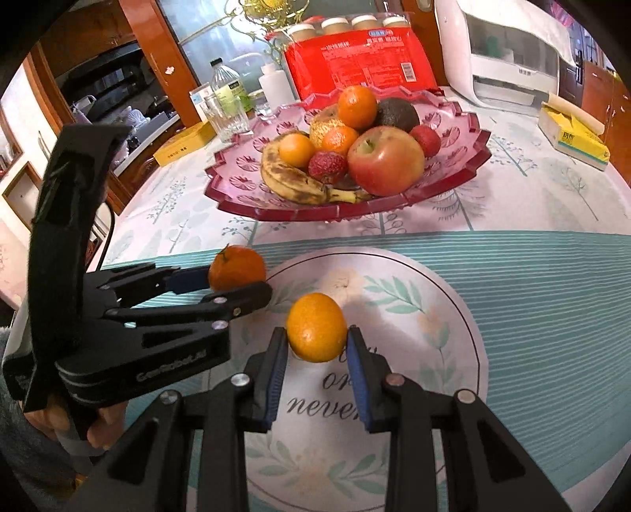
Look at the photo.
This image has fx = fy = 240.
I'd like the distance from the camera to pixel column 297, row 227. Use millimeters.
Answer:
229
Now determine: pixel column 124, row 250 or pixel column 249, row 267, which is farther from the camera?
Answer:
pixel column 124, row 250
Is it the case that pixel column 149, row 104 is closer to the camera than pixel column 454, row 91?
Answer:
No.
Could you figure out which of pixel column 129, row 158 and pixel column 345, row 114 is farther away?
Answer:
pixel column 129, row 158
